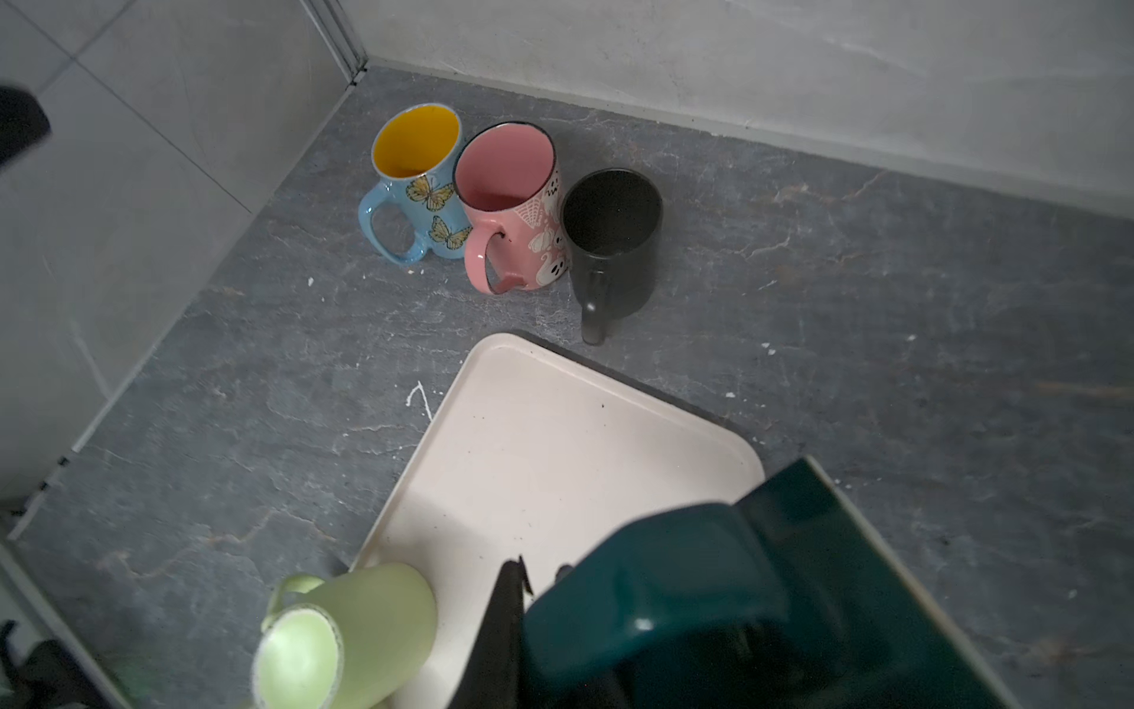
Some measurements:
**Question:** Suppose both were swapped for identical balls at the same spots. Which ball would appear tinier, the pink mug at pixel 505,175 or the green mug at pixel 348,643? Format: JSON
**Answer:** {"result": "the pink mug"}

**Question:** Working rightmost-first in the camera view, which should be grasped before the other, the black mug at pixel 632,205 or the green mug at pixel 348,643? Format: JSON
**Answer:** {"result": "the black mug"}

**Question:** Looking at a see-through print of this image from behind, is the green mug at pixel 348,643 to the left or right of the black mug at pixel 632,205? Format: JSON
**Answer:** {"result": "right"}

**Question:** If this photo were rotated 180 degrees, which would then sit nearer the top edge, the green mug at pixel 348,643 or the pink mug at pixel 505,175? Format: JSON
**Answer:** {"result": "the green mug"}

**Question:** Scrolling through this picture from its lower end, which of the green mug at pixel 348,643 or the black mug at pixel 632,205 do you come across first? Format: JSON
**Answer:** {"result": "the green mug"}

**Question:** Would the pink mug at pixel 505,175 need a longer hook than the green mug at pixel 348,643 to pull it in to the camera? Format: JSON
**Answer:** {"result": "yes"}

